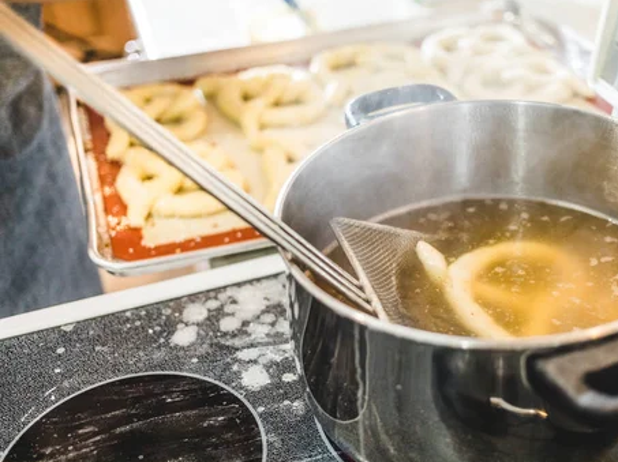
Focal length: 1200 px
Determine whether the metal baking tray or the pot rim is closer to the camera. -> the pot rim
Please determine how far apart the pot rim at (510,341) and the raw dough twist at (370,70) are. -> 2.9 feet
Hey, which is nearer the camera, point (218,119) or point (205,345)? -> point (205,345)
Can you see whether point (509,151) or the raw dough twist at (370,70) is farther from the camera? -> the raw dough twist at (370,70)
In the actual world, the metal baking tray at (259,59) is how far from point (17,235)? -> 1.2 feet
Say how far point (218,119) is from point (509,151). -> 1.9 feet
